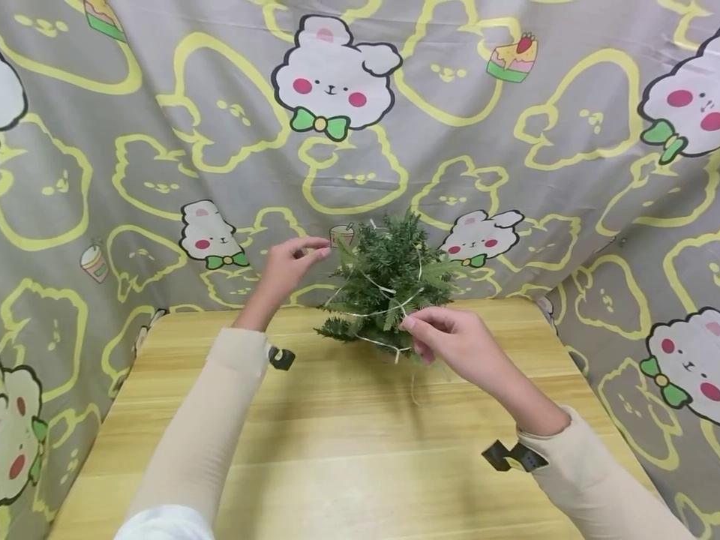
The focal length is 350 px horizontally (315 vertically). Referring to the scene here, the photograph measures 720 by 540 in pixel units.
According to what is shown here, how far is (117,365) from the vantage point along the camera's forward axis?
73.6 centimetres

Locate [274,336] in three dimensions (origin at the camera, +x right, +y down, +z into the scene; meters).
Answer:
(-0.207, 0.180, 0.859)

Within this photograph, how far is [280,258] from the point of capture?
1.642 ft

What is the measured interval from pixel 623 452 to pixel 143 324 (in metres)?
1.04

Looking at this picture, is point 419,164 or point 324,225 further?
point 324,225

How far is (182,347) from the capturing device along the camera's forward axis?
823 mm

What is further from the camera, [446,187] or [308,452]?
[446,187]

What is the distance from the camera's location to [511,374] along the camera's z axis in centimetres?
33.6

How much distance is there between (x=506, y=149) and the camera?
2.192 ft

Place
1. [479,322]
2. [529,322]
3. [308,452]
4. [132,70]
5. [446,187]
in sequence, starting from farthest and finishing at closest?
[529,322]
[446,187]
[308,452]
[132,70]
[479,322]

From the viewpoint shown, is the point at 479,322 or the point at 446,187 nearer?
the point at 479,322

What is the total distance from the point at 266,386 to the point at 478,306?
0.57 meters

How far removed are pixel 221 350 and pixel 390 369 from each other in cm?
44.6

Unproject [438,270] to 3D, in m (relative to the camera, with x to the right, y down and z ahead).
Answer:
(0.140, 0.001, 0.617)

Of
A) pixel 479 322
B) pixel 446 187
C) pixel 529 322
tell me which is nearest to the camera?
pixel 479 322

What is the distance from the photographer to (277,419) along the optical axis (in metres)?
0.68

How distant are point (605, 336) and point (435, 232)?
0.42 metres

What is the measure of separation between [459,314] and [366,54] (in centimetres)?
46.2

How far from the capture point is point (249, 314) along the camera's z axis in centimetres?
47.2

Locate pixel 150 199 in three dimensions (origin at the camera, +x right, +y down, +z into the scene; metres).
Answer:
(-0.399, -0.149, 0.678)

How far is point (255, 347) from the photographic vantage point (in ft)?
1.48

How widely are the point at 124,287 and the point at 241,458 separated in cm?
45.6

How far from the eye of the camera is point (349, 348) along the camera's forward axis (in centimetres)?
83.3
